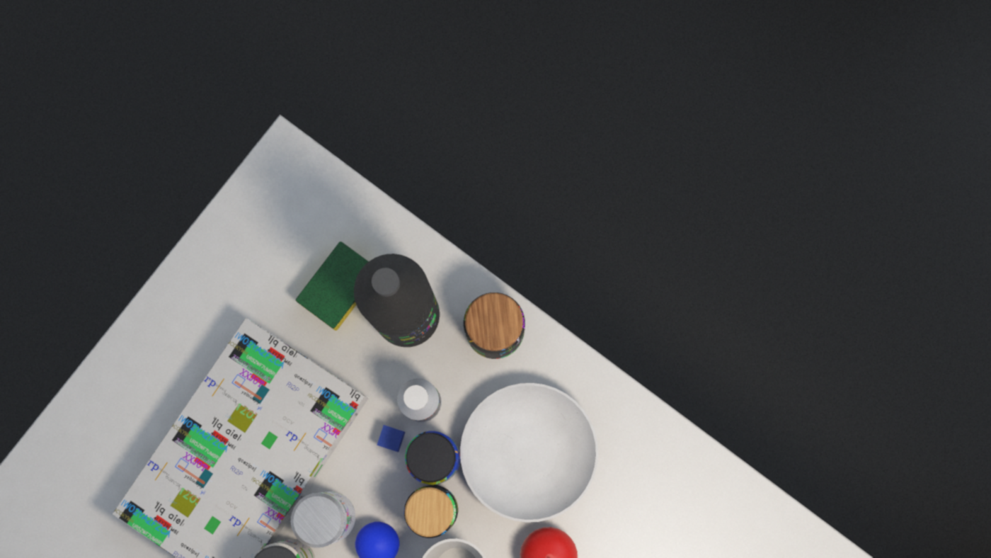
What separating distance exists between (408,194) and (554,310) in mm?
363

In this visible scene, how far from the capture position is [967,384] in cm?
249.7

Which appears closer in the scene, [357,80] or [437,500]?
[437,500]

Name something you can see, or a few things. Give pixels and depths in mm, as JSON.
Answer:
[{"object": "jar", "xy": [494, 325], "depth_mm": 1655}]

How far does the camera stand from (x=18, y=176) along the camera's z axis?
101.42 inches

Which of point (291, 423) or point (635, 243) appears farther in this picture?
point (635, 243)

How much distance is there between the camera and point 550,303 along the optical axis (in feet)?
8.30

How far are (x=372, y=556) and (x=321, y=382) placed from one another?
229mm

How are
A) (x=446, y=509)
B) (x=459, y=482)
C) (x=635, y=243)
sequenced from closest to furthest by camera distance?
1. (x=446, y=509)
2. (x=459, y=482)
3. (x=635, y=243)

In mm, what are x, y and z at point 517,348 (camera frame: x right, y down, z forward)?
(29, 92, 1742)

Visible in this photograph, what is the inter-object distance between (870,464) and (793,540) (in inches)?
32.56

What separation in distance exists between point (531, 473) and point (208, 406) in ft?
1.40

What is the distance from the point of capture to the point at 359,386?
5.738 feet

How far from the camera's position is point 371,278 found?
4.890ft

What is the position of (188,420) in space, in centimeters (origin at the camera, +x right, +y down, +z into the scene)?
(-39.4, 18.2, 169.3)

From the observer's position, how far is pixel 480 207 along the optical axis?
2557 mm

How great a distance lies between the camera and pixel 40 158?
8.467ft

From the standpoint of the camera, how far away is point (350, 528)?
66.63 inches
